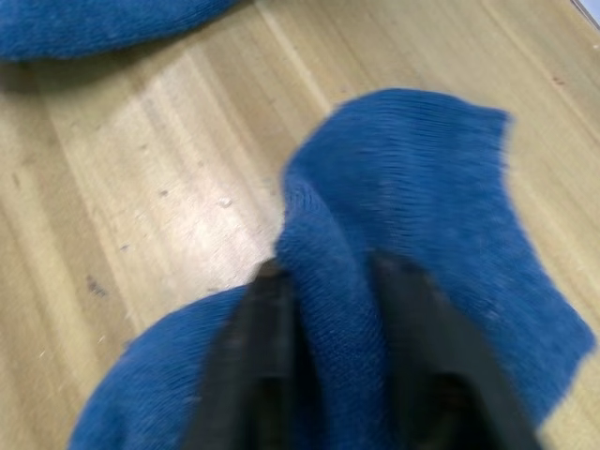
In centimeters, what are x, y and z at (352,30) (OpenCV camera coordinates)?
(1.9, -7.3, 13.6)

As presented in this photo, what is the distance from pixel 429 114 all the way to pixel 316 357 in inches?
3.40

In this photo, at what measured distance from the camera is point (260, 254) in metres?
0.110

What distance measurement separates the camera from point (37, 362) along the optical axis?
10.4 centimetres

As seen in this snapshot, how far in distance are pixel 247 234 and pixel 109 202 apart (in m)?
0.047

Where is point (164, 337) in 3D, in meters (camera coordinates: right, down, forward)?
(-0.036, 0.030, 0.096)

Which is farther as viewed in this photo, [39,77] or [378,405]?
[39,77]

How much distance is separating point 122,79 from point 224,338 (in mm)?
108

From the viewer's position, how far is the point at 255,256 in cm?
11.0

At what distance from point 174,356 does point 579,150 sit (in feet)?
0.475

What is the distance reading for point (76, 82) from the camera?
0.421 ft

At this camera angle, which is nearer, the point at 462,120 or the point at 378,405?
the point at 378,405

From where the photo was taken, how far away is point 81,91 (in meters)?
0.128

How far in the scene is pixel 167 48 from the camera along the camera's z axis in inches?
5.23

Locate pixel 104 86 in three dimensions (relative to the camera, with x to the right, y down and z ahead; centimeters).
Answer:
(-7.0, -4.9, 12.9)

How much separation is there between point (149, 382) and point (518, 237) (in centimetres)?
11.0

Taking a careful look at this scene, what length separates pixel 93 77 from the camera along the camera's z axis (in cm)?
12.9

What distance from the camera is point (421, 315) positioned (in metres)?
0.068

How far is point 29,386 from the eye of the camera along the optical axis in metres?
0.103

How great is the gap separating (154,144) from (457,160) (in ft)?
0.328

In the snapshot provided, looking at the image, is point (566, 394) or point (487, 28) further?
point (487, 28)
